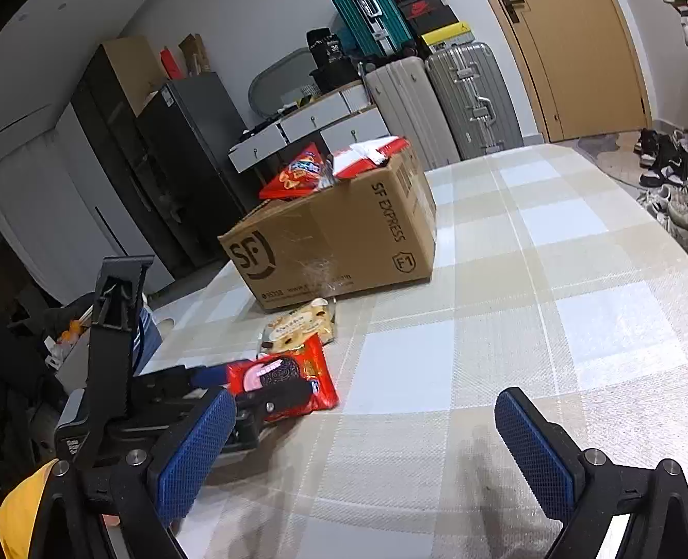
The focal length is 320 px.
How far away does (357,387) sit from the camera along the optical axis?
0.764ft

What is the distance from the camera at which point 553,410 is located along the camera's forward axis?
0.143 metres

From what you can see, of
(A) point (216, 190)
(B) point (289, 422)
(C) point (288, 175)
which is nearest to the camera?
(B) point (289, 422)

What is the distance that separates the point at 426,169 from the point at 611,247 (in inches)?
64.44

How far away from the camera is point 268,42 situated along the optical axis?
186.3 cm

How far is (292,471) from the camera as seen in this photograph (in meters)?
0.194

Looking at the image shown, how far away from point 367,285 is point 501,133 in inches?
63.20

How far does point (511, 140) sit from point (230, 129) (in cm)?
198.1

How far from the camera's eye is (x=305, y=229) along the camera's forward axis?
29.9cm

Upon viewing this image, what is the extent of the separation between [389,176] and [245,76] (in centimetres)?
253.3

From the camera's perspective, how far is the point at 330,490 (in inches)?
6.72

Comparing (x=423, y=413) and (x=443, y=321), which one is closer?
(x=423, y=413)

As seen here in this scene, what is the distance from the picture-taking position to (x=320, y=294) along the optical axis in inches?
13.50

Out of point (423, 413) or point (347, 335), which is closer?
point (423, 413)

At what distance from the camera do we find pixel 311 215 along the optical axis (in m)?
0.288

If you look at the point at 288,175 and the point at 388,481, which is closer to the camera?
the point at 388,481

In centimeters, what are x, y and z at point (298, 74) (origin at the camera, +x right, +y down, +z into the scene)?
(-34.7, -146.1, 189.7)

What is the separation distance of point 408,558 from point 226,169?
2.405m

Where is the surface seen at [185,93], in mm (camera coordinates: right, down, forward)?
(-1189, -1389, 1834)

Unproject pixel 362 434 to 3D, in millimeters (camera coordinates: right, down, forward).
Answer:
(11, 105, 196)

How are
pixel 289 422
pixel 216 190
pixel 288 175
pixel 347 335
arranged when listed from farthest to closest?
pixel 216 190
pixel 288 175
pixel 347 335
pixel 289 422

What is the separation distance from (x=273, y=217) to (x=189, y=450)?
0.834 ft

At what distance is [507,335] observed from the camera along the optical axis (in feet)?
0.666
